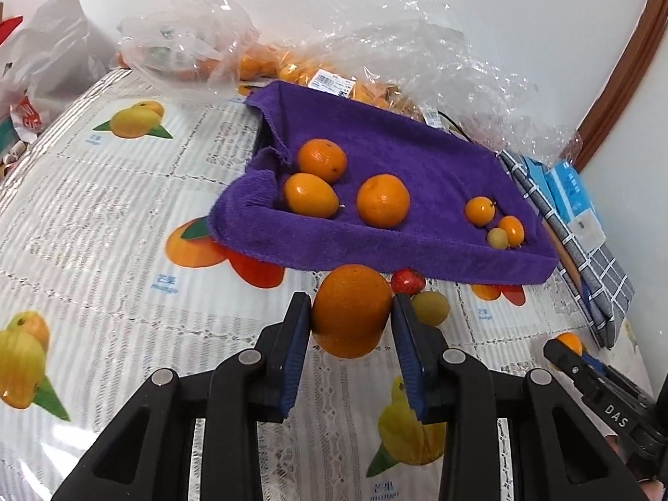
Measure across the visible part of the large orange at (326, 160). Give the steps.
True size ≈ 4.2 cm
Opposite edges: (299, 149), (345, 168)
Size in the image = √((345 − 299)² + (168 − 149)²) = 50 px
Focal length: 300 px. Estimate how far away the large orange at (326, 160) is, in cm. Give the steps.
Distance from the camera = focal length × true size / size in the image = 300 × 4.2 / 50 = 25.2 cm
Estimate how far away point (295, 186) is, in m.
0.202
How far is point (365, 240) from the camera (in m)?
0.190
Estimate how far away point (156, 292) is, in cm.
14.3
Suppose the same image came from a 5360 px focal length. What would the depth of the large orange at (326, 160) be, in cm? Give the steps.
Distance from the camera = focal length × true size / size in the image = 5360 × 4.2 / 50 = 450.2 cm
